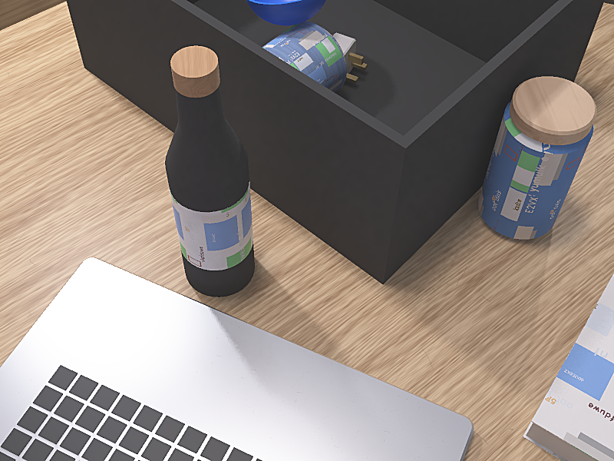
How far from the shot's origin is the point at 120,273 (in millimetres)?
676

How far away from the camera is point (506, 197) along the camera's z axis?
67.9 cm

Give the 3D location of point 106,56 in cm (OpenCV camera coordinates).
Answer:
(-19.7, -17.0, 79.0)

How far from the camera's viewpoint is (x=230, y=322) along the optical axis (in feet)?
2.128

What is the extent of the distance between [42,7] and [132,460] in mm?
677

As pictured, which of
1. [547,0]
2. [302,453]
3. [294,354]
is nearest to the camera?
[302,453]

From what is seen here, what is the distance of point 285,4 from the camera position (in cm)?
73.9

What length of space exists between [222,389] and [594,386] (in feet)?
0.915

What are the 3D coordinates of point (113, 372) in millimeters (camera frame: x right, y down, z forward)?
(-149, 109, 621)

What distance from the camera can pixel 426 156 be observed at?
1.941 ft

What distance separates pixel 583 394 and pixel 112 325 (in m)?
0.367

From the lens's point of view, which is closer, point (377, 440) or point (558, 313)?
point (377, 440)

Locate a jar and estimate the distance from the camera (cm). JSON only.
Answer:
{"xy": [536, 156], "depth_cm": 62.8}

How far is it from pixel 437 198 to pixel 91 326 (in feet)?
0.982

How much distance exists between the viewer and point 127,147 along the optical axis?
2.551 feet

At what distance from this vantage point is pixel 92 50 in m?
0.803

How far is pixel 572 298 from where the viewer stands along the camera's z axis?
68.2cm

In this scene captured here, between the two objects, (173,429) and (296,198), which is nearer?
(173,429)
